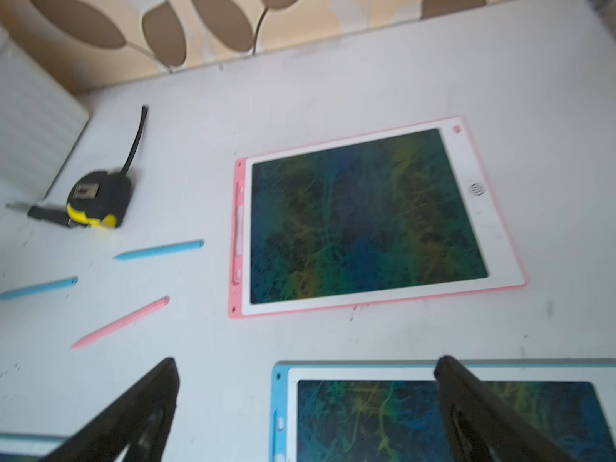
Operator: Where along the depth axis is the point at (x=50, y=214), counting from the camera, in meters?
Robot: 0.345 m
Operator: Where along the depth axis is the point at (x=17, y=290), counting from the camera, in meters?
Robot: 0.325 m
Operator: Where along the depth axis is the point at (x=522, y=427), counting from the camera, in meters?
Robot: 0.069 m
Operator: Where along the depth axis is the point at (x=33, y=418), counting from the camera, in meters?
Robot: 0.264 m
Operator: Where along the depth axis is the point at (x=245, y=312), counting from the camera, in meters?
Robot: 0.268 m
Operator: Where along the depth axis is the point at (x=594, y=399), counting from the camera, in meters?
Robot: 0.203 m
